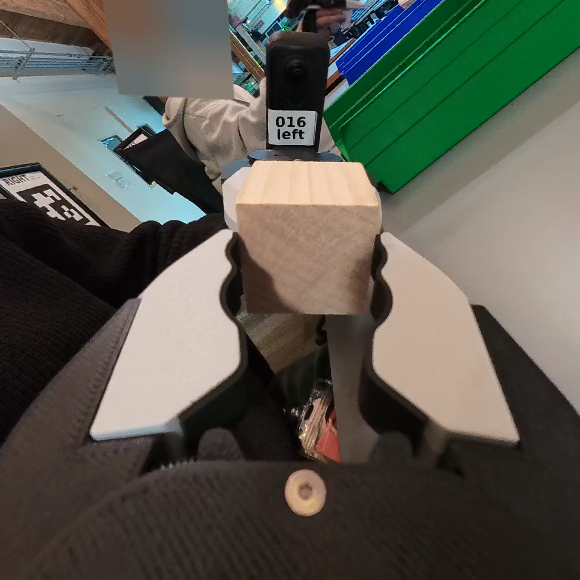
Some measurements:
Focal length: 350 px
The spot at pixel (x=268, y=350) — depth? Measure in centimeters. 185.8 cm
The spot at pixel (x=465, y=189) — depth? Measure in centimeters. 29.4 cm
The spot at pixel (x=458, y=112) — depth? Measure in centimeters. 33.4 cm
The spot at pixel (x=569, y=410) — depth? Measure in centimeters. 6.7 cm
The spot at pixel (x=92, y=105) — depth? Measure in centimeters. 450.3 cm
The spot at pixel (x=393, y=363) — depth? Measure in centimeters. 7.7 cm
